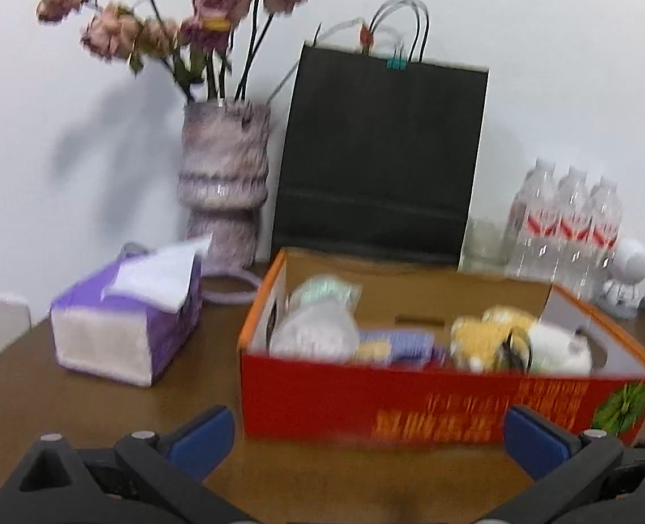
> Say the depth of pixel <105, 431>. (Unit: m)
I'd estimate 0.253 metres.
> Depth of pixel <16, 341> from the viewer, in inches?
Approximately 13.6 inches.
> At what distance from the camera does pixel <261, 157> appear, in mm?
Approximately 572 millimetres.
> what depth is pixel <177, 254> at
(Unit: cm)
It's 36.1 centimetres away.
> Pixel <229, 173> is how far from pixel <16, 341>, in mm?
Straight line: 334 millimetres.
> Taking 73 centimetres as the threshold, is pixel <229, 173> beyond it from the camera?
No
